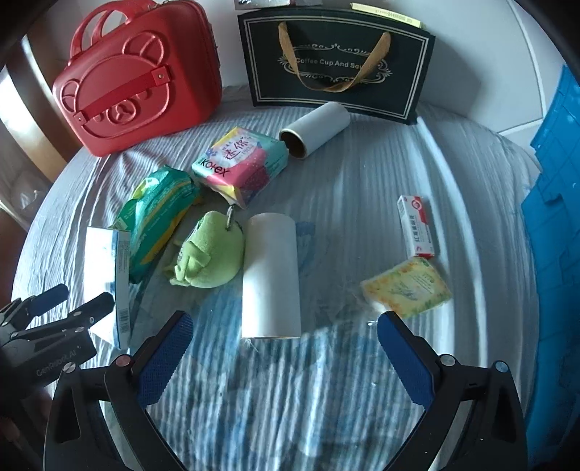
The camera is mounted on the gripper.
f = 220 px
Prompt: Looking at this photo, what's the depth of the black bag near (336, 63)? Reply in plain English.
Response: The black bag near (336, 63) sits about 9.2 inches away.

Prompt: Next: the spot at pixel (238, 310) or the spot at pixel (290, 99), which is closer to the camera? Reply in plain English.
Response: The spot at pixel (238, 310), by the look of it.

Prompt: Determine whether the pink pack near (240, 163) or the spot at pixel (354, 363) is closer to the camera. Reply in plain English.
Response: Going with the spot at pixel (354, 363).

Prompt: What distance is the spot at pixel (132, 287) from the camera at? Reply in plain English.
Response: Roughly 8.2 inches.

